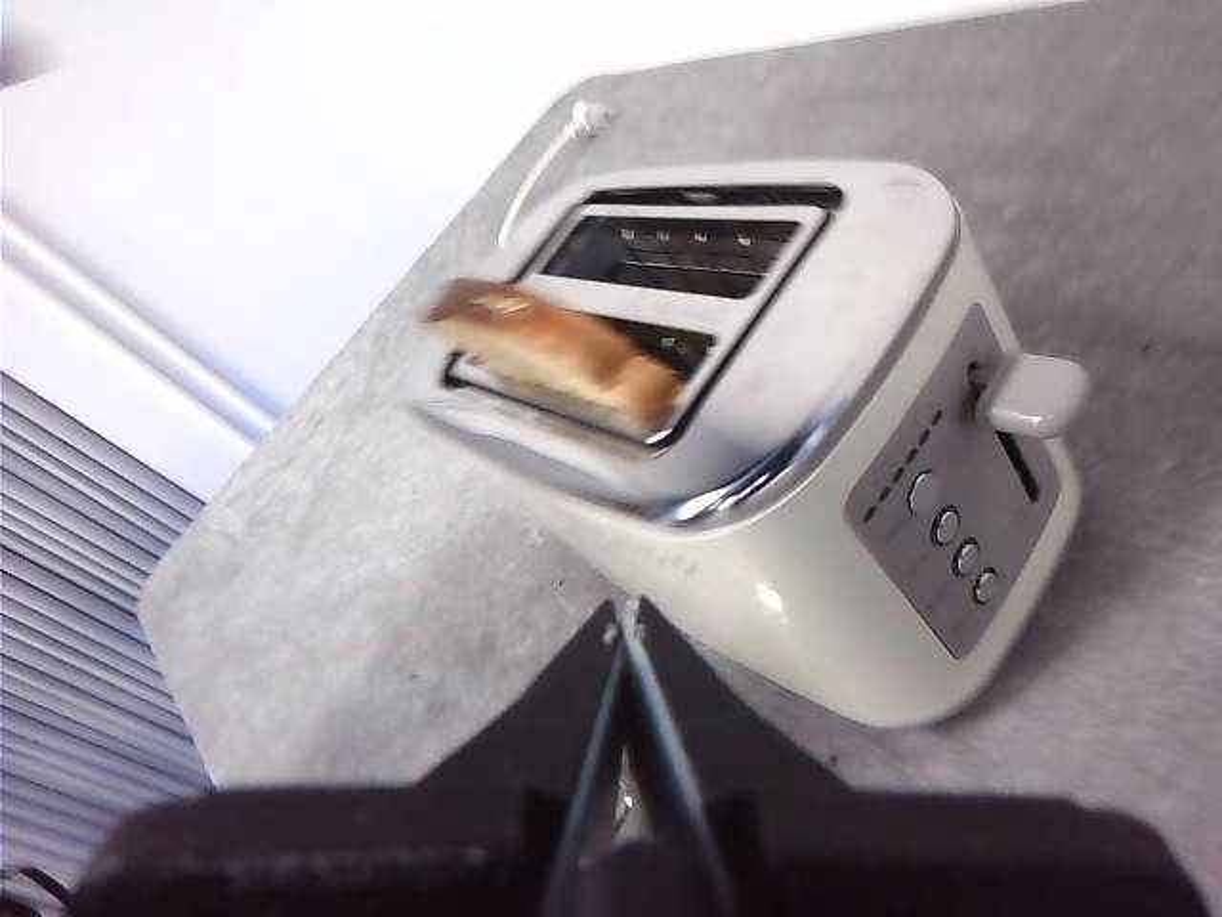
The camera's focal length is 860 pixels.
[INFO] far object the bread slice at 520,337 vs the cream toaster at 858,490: bread slice
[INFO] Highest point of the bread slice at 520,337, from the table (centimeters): 21.6
